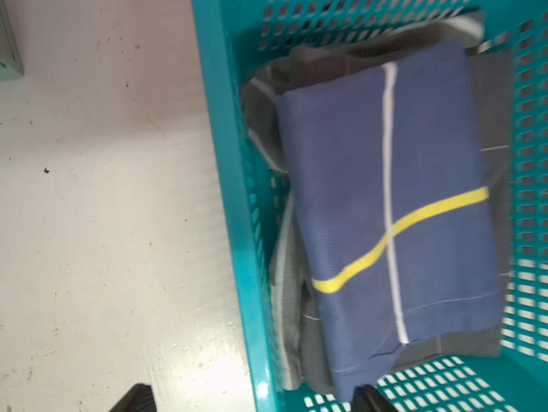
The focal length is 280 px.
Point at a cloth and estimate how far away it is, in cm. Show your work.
Pixel: (380, 140)
Endpoints: (368, 69), (420, 340)
Size in the image = sqrt((420 - 368)^2 + (340 - 69)^2) = 276 px
Physical size ≈ 19.8 cm
Depth = focal length * physical size / size in the image = 280 * 19.8 / 276 = 20.1 cm
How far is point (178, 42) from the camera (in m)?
0.224
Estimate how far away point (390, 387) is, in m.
0.260
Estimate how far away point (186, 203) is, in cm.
24.1
